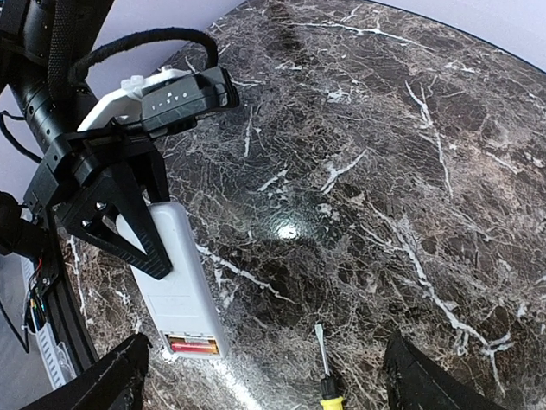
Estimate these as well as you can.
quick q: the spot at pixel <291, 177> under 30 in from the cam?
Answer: yes
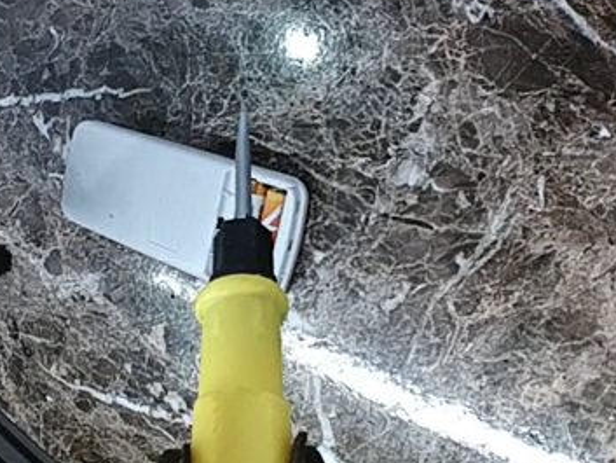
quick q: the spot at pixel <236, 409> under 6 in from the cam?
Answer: yes
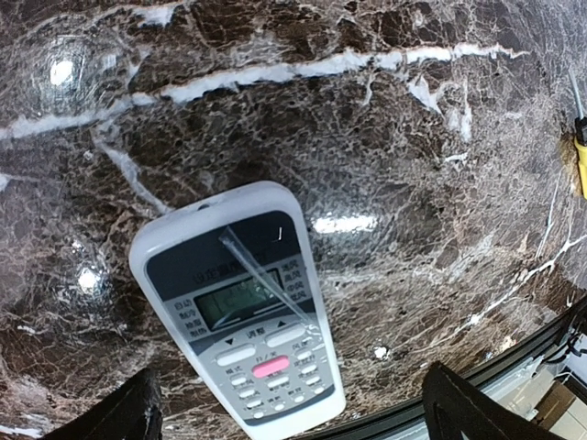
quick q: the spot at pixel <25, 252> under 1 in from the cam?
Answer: no
